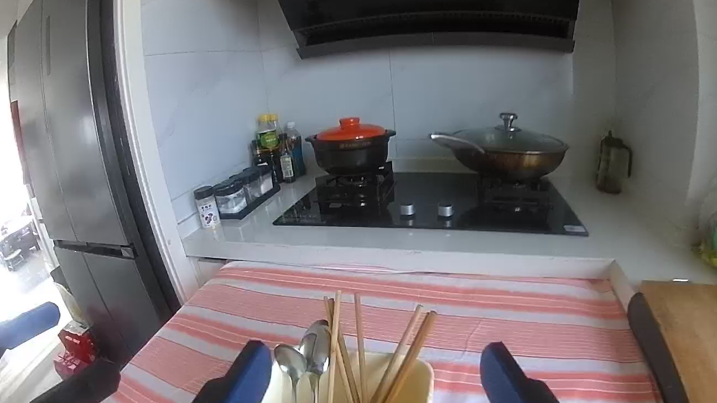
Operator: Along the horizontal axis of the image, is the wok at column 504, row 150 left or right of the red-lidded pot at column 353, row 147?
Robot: Right
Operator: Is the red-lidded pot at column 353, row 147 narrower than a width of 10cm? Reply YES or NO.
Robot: NO
